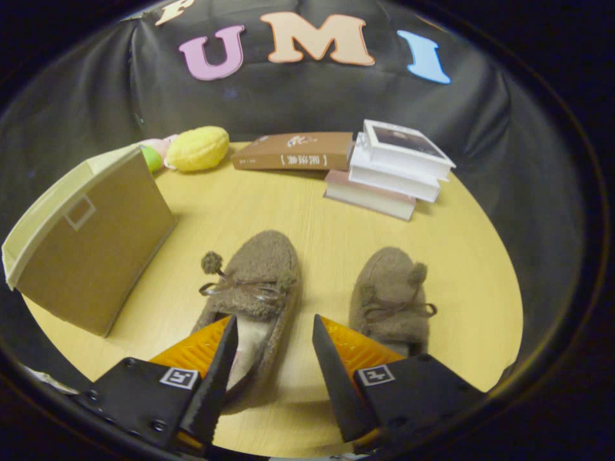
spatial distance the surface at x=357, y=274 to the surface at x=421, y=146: 320 millimeters.
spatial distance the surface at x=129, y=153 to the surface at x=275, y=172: 304 millimeters.
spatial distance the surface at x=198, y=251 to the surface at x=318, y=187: 252 millimeters.
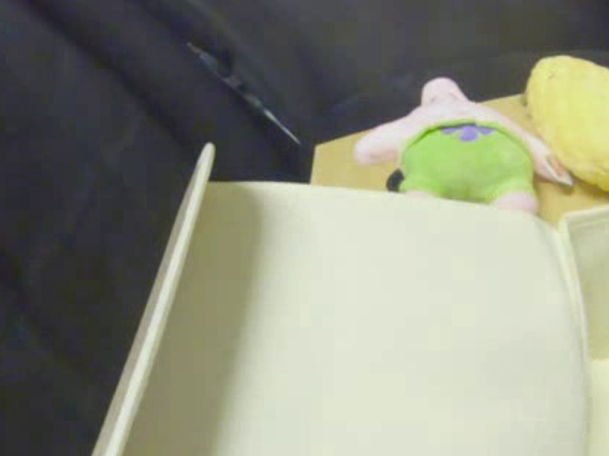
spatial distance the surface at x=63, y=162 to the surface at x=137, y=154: 110 millimeters.
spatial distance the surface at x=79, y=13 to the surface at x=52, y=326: 511 millimeters.
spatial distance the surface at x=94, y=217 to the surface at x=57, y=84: 197 millimeters.
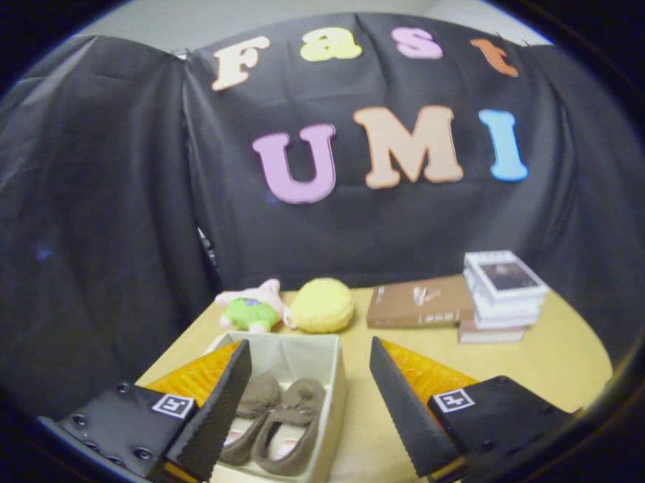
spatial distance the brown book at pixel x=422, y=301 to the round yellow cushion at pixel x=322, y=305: 250 millimeters.
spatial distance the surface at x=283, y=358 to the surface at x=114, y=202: 690 millimeters.
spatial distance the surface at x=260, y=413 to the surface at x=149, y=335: 526 millimeters.
